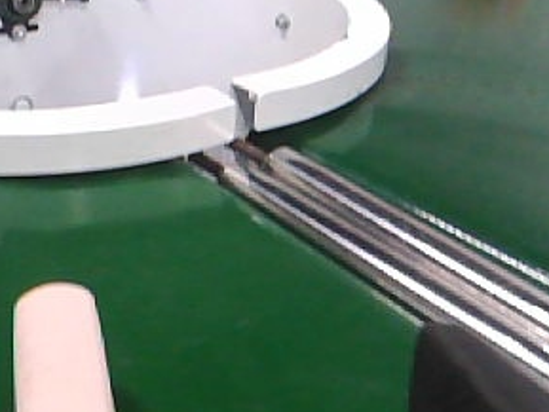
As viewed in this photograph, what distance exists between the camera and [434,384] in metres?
0.11

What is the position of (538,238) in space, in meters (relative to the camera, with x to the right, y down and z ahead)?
(0.175, 0.021, 0.655)

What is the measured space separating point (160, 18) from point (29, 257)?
660 millimetres

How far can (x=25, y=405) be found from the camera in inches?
15.01

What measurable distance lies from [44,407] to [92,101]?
85.5 cm

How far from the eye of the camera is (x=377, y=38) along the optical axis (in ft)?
2.86

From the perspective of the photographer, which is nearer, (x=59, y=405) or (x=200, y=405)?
(x=59, y=405)

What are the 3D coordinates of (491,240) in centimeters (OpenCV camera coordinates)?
(14.3, 2.2, 64.8)

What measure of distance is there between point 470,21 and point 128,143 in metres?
0.57

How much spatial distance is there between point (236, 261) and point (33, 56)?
0.68 metres

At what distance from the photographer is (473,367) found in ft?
0.36

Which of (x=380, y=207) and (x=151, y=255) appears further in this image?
(x=380, y=207)

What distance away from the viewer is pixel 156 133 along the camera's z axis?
0.68 meters

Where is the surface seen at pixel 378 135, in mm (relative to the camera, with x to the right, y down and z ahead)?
(86, -59, 787)

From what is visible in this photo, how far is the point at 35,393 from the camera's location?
38.5 centimetres

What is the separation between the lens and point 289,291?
56.5 centimetres

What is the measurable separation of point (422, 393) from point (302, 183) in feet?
1.91

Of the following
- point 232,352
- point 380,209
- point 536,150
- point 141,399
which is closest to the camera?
point 141,399

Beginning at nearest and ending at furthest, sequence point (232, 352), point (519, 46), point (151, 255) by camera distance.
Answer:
1. point (232, 352)
2. point (151, 255)
3. point (519, 46)

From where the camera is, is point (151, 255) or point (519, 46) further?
point (519, 46)

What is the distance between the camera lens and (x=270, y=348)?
514 millimetres

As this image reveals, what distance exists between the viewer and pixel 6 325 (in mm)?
510

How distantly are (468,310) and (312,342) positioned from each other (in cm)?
10.2
